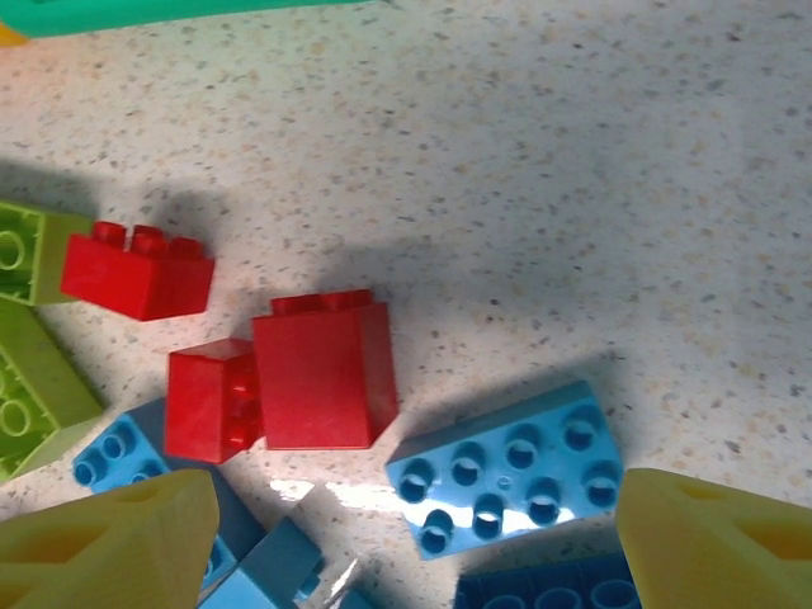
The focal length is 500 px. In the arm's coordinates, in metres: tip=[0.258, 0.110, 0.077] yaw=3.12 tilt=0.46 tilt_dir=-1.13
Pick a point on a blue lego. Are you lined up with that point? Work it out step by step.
Blue lego: pixel (508, 470)
Going straight down, the gripper lands at: (459, 406)
Gap right in the picture ≈ 0.016 m
Gap up in the picture ≈ -0.013 m
Picture right, in the arm's axes = (cos(yaw), sin(yaw)) = (cos(3.12), sin(3.12)) = (-1.000, 0.022)
Picture up, in the arm's axes = (-sin(yaw), cos(yaw)) = (-0.022, -1.000)
Move = gap right × picture right + gap up × picture up = 0.016 × (-1.000, 0.022) + (-0.013) × (-0.022, -1.000) = (-0.016, 0.013) m
Goal = tip + move = (0.258, 0.110) + (-0.016, 0.013) = (0.242, 0.123) m
Distance to move = √((-0.016)² + 0.013²) = 0.021 m
Lined up (within 0.02 m)? 0.021 ≥ 0.02, so no
